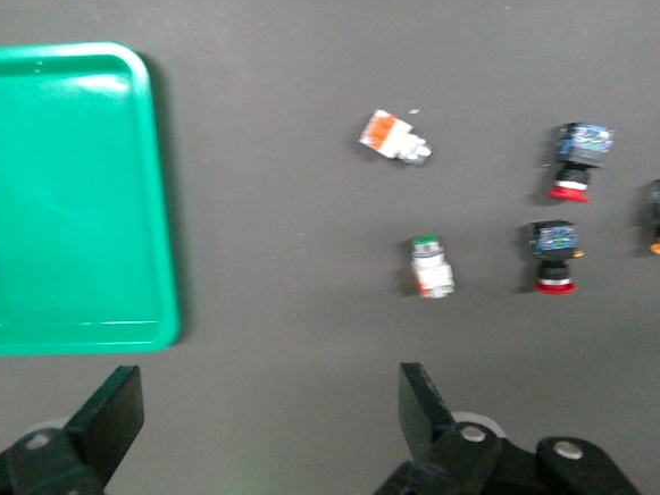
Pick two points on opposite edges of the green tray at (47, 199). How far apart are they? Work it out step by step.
True span ≈ 33.4 cm
Edge pixels: (44, 45), (60, 353)
Span in pixels = √((60 - 44)² + (353 - 45)²) = 308 px
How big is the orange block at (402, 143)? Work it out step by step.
True span ≈ 6.9 cm
Edge pixels: (367, 123), (427, 157)
Span in pixels = √((427 - 367)² + (157 - 123)²) = 69 px
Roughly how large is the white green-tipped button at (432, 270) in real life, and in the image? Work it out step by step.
True span ≈ 6.7 cm
Edge pixels: (424, 236), (439, 298)
Span in pixels = √((439 - 424)² + (298 - 236)²) = 64 px
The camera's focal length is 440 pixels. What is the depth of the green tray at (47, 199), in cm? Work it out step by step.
Distance from the camera = focal length × true span / span in pixels = 440 × 33.4 / 308 = 47.7 cm
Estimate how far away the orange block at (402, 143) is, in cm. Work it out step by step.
Distance from the camera = focal length × true span / span in pixels = 440 × 6.9 / 69 = 44.0 cm
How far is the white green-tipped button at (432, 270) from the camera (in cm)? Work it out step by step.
Distance from the camera = focal length × true span / span in pixels = 440 × 6.7 / 64 = 46.1 cm
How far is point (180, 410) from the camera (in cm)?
54.9
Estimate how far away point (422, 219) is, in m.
0.483
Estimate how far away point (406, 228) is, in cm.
48.6
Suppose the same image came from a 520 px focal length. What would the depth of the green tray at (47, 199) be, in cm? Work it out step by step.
Distance from the camera = focal length × true span / span in pixels = 520 × 33.4 / 308 = 56.4 cm
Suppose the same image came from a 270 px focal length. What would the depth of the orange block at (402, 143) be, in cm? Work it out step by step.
Distance from the camera = focal length × true span / span in pixels = 270 × 6.9 / 69 = 27.0 cm
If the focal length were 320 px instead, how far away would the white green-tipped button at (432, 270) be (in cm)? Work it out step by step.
Distance from the camera = focal length × true span / span in pixels = 320 × 6.7 / 64 = 33.5 cm
